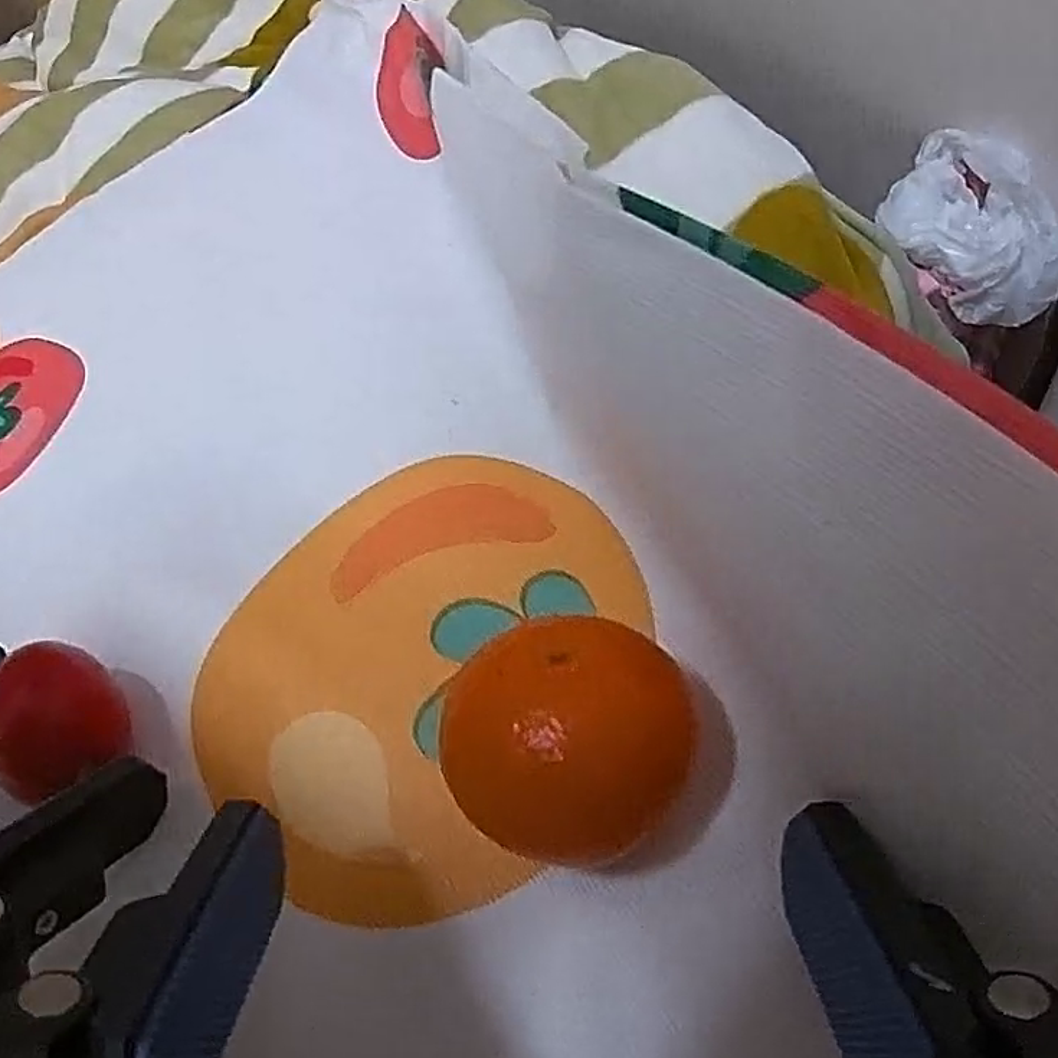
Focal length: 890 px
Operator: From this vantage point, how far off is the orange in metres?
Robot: about 0.117 m
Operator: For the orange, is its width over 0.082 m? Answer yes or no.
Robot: no
